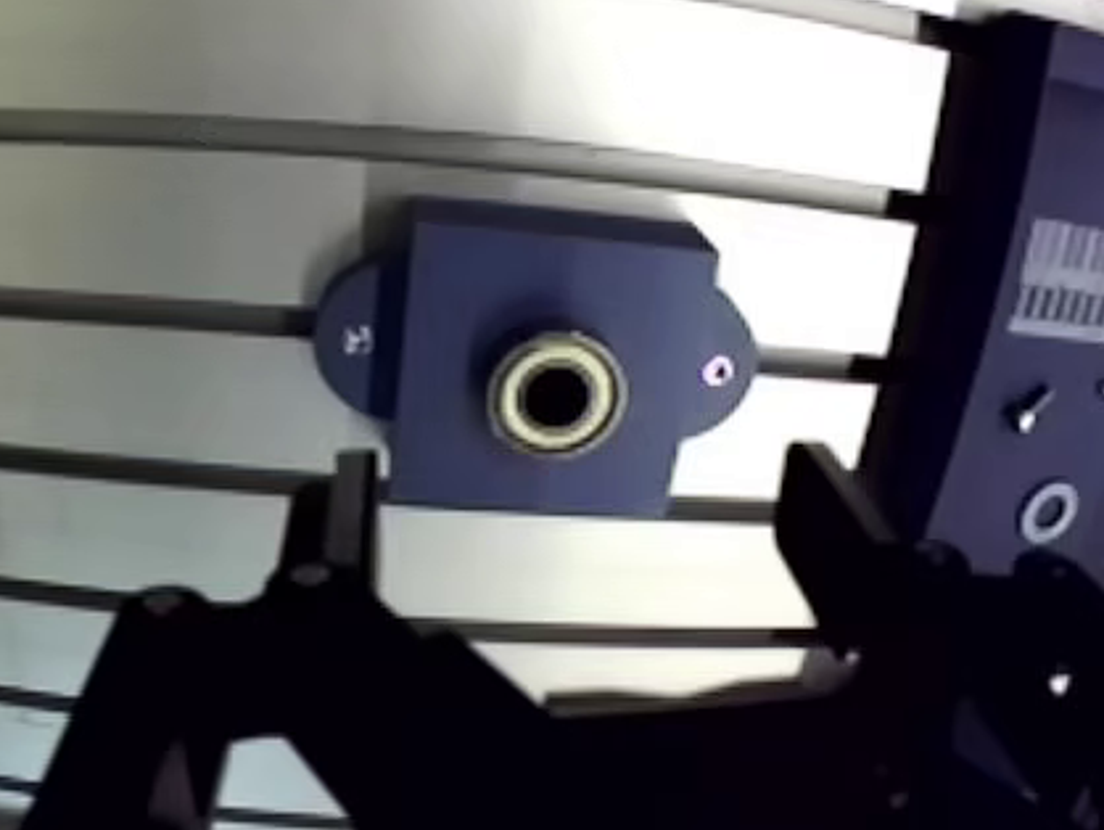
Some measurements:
If the robot collected items in top-down order as shown in the photo, which of the dark blue housing or the washer at (1052, 508) would be collected later?
a: the dark blue housing
b: the washer
b
Starting at the washer at (1052, 508) in the picture, which direction, right or left, leads horizontally to the dark blue housing?
a: left
b: right
a
If a cover slid in from the right edge of the image, would the dark blue housing be hidden before or after the washer at (1052, 508)?
a: before
b: after
b
Which side of the photo, top or bottom, should a crop start from so that the washer at (1052, 508) disappears before the dark blue housing?
a: top
b: bottom
b
